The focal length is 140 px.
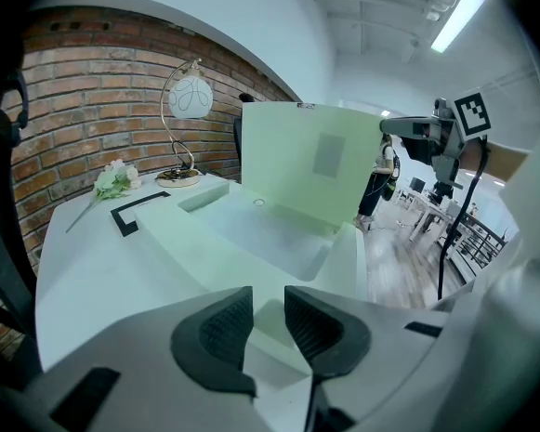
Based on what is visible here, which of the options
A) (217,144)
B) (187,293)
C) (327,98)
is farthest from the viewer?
(327,98)

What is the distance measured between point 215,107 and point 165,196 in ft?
2.161

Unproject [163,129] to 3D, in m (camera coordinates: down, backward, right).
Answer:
(-0.387, -0.472, -0.471)

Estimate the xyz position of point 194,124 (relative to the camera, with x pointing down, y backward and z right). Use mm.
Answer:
(-476, -594, -384)

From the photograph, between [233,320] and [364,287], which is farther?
[364,287]

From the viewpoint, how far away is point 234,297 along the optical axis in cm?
8.9

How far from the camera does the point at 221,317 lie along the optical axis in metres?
0.070

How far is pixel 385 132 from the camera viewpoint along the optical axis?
0.187 metres

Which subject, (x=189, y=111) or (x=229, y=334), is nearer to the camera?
(x=229, y=334)

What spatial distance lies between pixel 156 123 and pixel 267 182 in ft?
1.886

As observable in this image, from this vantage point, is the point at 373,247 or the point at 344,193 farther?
the point at 373,247

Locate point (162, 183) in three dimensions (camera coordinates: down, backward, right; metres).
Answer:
(-0.106, -0.376, -0.344)

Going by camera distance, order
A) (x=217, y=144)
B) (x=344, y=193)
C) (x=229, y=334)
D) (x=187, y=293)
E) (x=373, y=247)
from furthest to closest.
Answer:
(x=373, y=247)
(x=217, y=144)
(x=344, y=193)
(x=187, y=293)
(x=229, y=334)

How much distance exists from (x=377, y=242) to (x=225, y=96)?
7.784 feet

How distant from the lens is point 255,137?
31.1cm

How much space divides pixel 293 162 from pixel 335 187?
0.105 metres

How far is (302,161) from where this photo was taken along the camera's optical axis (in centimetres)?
28.5

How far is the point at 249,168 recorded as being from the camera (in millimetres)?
355

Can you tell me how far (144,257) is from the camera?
0.531 ft

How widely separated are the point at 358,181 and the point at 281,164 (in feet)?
0.555

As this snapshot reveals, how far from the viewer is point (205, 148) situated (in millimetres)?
721

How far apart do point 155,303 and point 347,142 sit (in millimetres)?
386

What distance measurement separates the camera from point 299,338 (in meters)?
0.087
